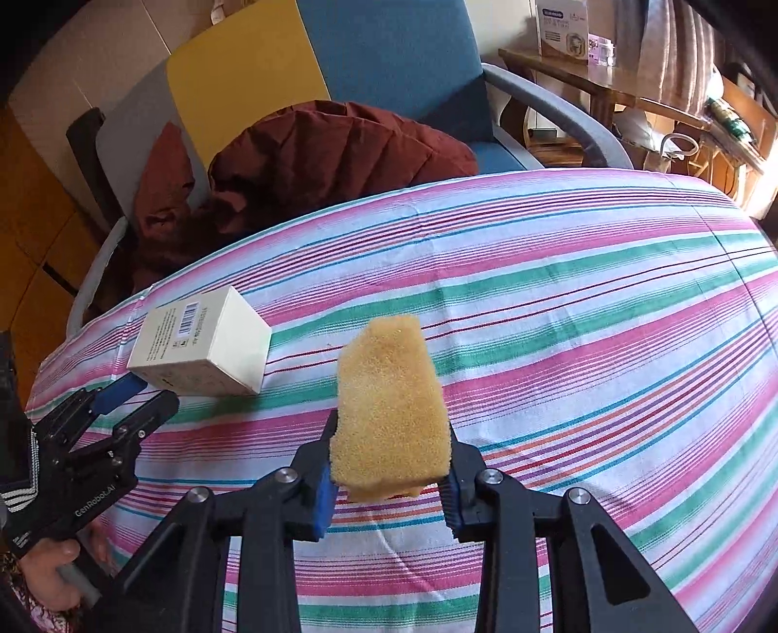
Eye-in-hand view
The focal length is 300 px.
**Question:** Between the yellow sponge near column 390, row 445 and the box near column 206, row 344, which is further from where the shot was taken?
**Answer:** box

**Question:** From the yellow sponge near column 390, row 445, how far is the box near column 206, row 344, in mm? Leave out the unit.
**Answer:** 117

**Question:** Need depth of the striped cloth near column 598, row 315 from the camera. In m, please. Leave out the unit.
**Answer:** 0.158

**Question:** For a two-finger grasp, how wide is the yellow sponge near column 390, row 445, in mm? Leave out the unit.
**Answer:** 35

